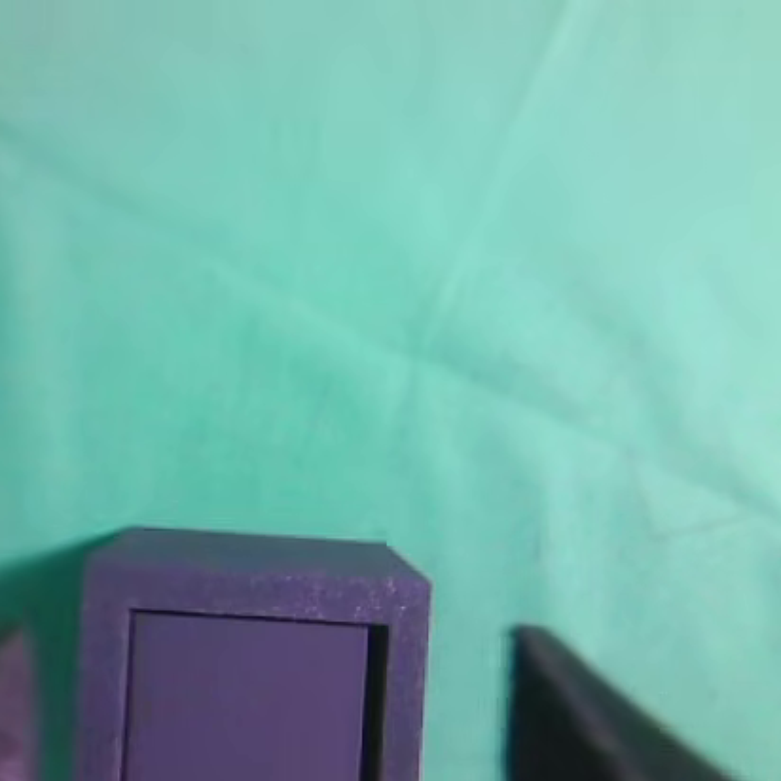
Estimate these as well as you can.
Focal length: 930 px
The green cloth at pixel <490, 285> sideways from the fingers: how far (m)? 0.076 meters to the right
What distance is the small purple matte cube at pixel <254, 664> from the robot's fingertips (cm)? 10.4 centimeters
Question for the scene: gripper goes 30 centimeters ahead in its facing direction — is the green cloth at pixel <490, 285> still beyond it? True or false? False
